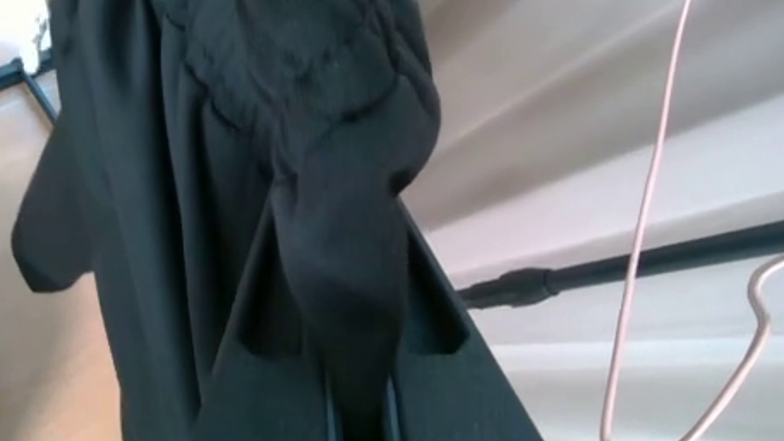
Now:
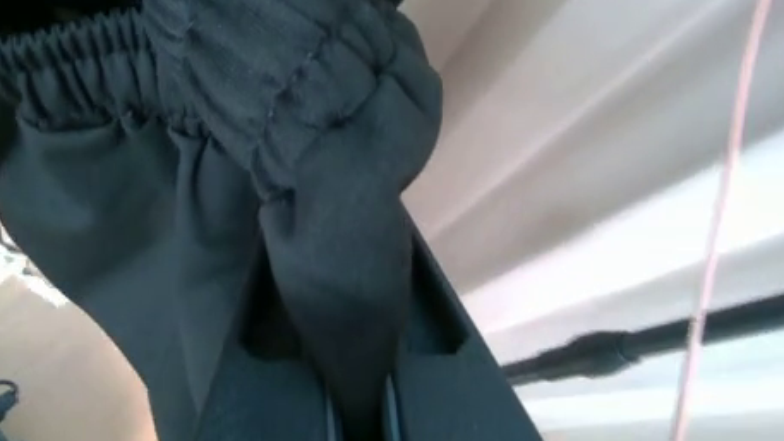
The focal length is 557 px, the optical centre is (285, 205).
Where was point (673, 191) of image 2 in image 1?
[609, 165]
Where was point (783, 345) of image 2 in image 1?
[667, 310]
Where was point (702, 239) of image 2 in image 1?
[622, 213]
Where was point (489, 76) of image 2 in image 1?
[468, 35]
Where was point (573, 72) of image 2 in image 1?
[544, 45]
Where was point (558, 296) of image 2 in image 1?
[488, 251]
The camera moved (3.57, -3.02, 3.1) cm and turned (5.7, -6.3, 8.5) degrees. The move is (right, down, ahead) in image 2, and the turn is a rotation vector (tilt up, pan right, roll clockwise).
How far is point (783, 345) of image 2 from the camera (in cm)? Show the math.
Same point in image 1: (667, 310)
Lens distortion: too large to triangulate
Depth by eye ≈ 55.2 cm
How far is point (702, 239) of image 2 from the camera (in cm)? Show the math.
Same point in image 1: (622, 213)
Lens distortion: too large to triangulate
Depth by eye ≈ 59.8 cm
